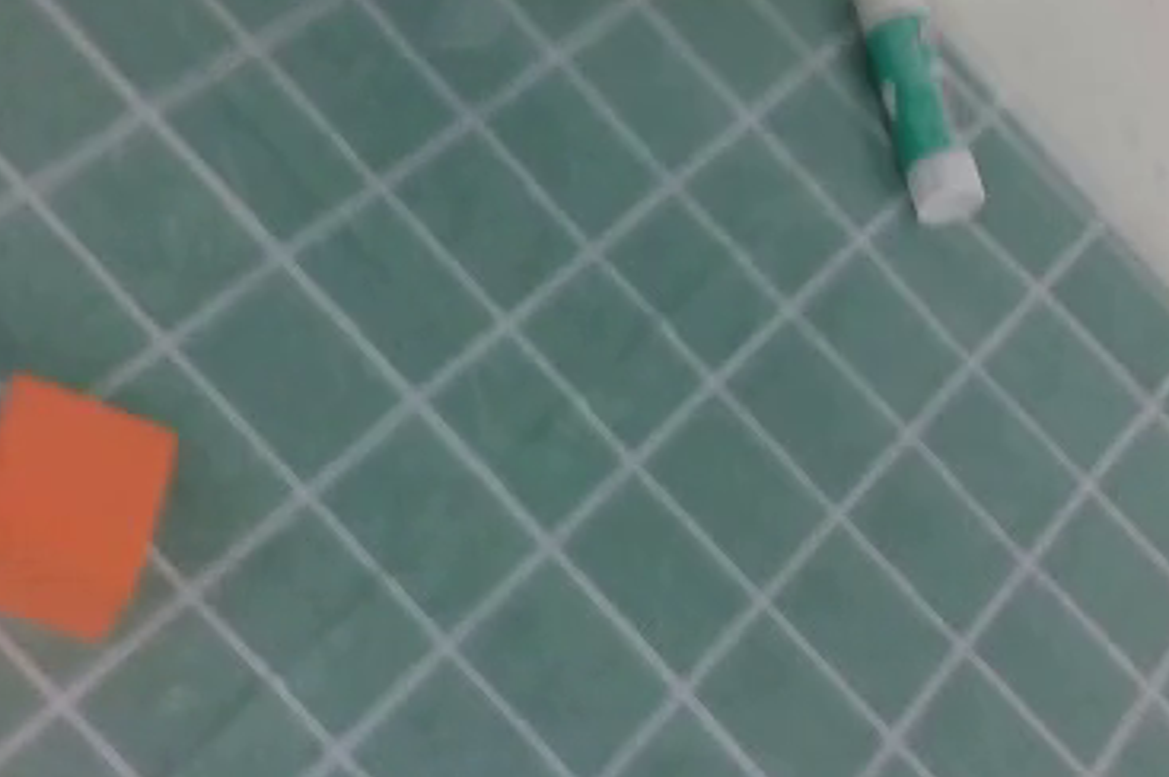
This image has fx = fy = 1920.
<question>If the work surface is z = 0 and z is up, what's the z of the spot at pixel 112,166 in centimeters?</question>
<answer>0.0 cm</answer>
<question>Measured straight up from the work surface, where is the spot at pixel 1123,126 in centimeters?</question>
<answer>2.4 cm</answer>
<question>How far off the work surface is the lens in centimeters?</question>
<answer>38.4 cm</answer>
